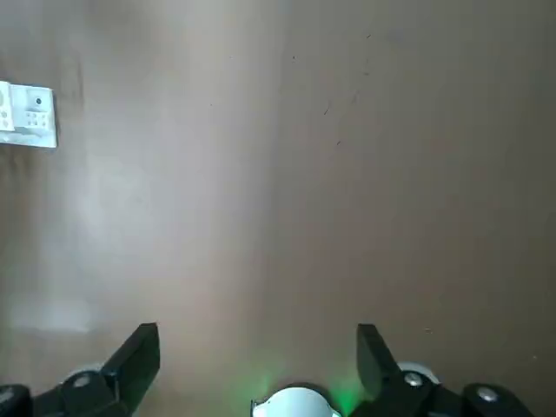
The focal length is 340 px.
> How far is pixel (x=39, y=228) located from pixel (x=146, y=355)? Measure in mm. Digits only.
646
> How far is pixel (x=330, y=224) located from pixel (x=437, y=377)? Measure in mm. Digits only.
399
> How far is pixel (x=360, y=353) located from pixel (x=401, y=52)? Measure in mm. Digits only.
526
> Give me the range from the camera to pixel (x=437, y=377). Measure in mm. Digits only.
683
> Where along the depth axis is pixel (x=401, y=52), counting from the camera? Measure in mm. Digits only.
533
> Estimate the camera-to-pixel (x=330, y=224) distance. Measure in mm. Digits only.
609
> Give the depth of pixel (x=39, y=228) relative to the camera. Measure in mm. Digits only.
630
